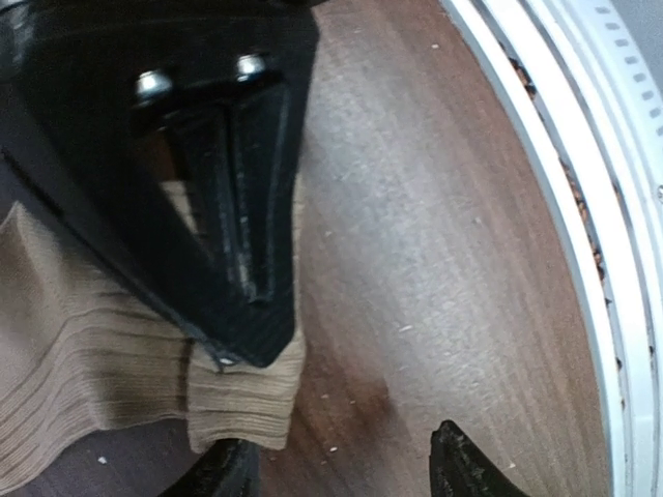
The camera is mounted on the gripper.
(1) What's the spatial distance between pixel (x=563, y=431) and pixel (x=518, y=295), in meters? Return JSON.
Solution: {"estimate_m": 0.075}
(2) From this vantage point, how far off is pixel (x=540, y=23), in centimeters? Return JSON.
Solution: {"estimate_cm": 12.1}
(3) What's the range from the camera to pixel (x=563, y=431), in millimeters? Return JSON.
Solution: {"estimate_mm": 125}
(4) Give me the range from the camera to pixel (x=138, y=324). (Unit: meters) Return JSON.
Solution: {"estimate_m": 0.095}
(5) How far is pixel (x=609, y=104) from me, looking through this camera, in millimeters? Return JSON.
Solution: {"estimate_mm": 126}
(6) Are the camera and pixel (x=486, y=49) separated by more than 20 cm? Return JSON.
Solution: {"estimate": false}
